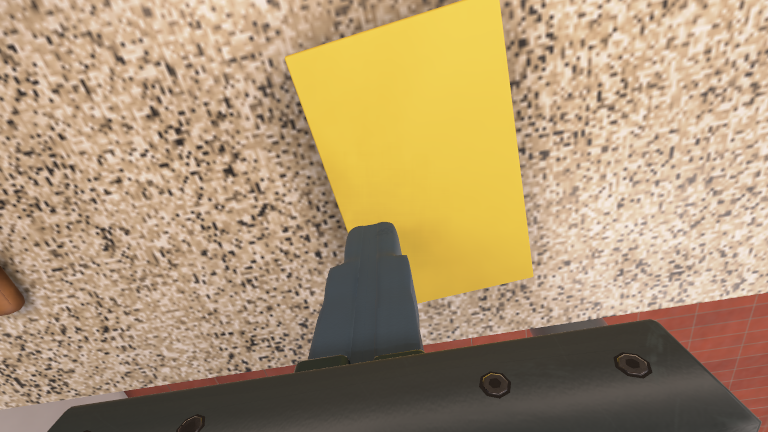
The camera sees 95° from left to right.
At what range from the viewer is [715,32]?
0.561 ft

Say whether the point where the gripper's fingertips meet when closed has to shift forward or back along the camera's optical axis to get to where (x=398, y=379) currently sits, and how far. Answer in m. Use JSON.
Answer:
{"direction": "back", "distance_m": 0.093}

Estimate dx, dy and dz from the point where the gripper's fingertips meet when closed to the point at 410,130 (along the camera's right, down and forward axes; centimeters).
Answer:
(1.6, -5.1, 0.8)

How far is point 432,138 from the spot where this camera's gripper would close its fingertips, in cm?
5.5

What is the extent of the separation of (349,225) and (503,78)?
9.8 centimetres

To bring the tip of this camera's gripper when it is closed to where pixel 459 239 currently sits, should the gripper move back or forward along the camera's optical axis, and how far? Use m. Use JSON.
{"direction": "forward", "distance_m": 0.031}

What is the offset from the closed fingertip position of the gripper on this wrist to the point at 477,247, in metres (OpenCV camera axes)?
(0.053, 0.004, 0.033)

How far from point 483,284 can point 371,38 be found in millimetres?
136

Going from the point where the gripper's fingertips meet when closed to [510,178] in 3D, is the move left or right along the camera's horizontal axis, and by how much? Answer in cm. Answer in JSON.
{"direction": "right", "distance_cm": 6.5}

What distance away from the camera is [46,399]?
0.273m

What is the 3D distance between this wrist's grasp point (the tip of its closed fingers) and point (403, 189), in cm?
3.4

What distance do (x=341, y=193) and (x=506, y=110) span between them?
85 mm

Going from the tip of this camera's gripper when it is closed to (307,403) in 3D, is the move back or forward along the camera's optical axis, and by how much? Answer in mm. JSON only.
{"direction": "back", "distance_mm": 94}

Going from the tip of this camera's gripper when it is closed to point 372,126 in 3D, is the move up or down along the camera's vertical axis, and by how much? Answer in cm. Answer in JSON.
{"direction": "up", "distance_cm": 5.3}

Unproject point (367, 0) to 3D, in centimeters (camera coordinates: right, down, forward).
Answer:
(-0.8, -10.1, 16.4)

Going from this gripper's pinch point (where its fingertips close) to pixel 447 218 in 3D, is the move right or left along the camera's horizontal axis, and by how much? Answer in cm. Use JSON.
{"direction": "right", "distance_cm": 3.6}

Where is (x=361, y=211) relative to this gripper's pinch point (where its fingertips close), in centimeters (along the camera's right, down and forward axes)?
(-0.8, -1.4, 2.4)

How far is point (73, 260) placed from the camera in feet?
0.727

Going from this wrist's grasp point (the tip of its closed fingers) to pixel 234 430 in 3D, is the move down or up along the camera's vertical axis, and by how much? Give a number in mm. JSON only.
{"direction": "down", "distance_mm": 22}

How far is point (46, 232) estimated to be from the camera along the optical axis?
21.3cm
